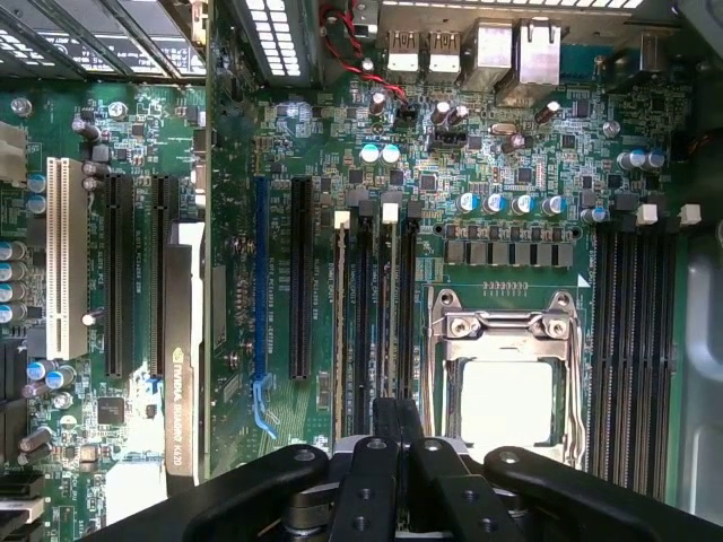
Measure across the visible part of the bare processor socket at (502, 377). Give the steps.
Actual span ≈ 6.7 cm
Opposite edges: (441, 377), (580, 378)
Apparent span = √((580 − 441)² + (378 − 377)²) = 139 px
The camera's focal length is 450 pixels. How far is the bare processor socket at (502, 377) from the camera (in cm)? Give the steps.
Depth = focal length × actual span / apparent span = 450 × 6.7 / 139 = 21.7 cm
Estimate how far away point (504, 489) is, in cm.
9.9
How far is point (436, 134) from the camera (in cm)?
19.7
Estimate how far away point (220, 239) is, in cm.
14.3
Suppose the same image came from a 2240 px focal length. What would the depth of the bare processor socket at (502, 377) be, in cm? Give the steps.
Depth = focal length × actual span / apparent span = 2240 × 6.7 / 139 = 108.0 cm
